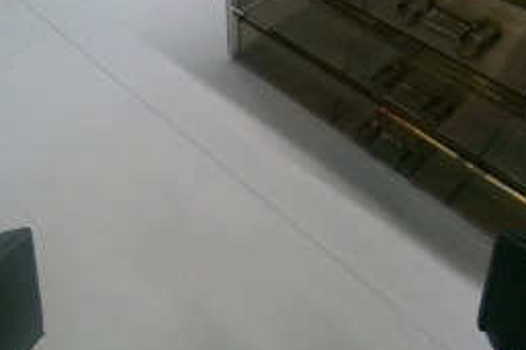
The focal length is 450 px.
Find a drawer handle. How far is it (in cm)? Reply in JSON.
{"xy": [475, 35], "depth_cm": 14.7}
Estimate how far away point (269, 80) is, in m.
0.259
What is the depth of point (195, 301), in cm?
19.9
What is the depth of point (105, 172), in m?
0.237
